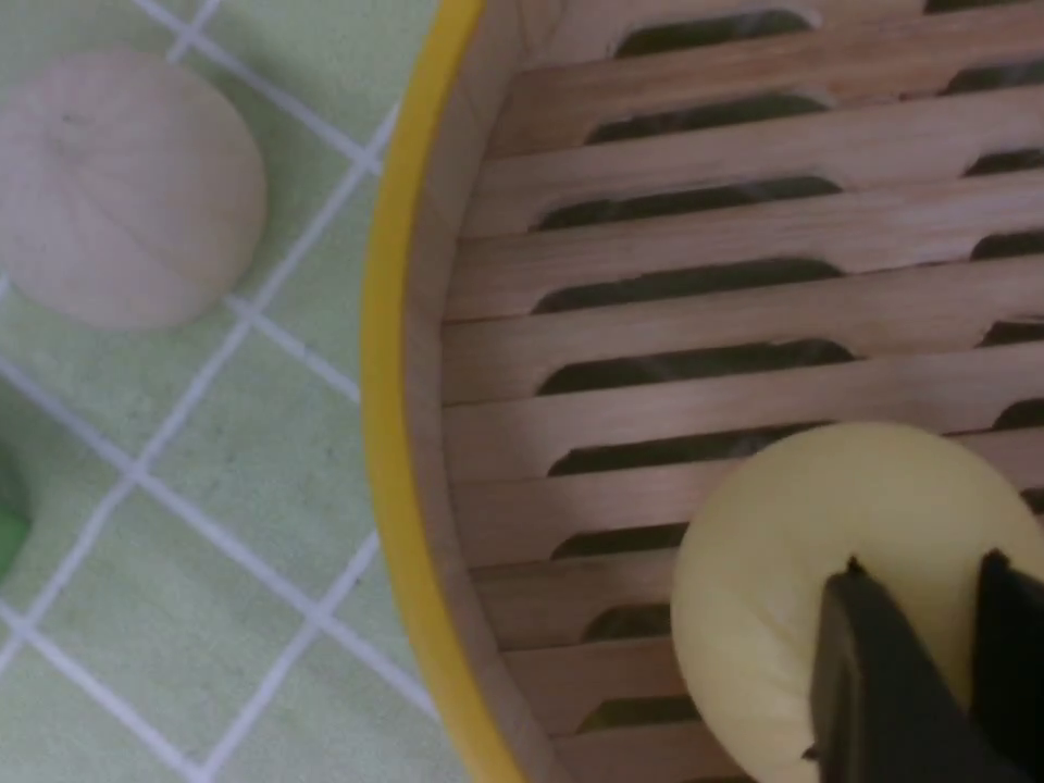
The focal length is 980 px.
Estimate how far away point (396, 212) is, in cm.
13.3
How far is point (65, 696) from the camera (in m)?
0.198
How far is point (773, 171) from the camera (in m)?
0.167
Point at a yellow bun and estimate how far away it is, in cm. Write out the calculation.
Pixel: (878, 493)
Edges: (683, 672), (1019, 496)
Apparent span = √((1019 − 683)² + (672 − 496)²) = 379 px
Actual span ≈ 4.7 cm
Depth = focal length × actual span / apparent span = 980 × 4.7 / 379 = 12.2 cm
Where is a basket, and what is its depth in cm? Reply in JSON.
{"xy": [761, 219], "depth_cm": 16.6}
